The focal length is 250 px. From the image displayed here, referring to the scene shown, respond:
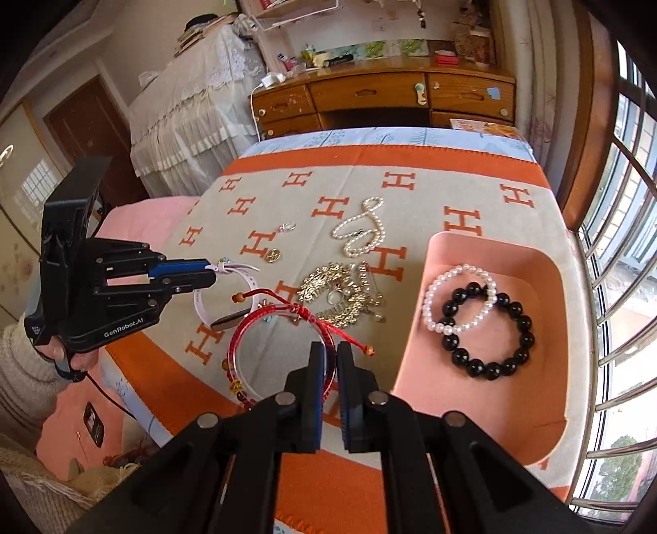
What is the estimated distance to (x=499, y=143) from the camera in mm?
337

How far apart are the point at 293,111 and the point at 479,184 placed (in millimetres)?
1014

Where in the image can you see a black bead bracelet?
[522,329]

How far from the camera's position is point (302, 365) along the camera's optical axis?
0.219 m

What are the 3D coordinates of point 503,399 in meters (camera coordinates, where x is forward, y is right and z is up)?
(0.148, 0.138, -0.093)

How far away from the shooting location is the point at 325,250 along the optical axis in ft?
0.951

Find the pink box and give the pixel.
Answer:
(547, 301)

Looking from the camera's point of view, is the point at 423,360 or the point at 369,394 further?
the point at 423,360

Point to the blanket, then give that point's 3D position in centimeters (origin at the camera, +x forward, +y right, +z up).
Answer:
(411, 172), at (33.5, 12.2, 16.5)

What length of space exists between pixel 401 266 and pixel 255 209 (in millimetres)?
259

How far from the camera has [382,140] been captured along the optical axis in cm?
41.9

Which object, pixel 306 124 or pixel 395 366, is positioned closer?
pixel 395 366

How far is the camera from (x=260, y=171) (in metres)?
0.466

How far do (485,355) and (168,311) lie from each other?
15.47 inches

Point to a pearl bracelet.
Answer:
(435, 287)

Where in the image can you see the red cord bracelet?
(279, 353)

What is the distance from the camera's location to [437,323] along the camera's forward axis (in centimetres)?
19.5

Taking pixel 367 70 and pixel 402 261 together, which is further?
pixel 367 70

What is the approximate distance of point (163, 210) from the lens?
85.3 cm

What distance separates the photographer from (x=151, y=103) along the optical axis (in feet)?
3.839

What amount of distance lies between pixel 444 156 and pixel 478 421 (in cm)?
37.7

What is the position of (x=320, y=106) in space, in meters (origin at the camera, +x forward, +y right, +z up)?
(0.911, -0.041, 0.779)
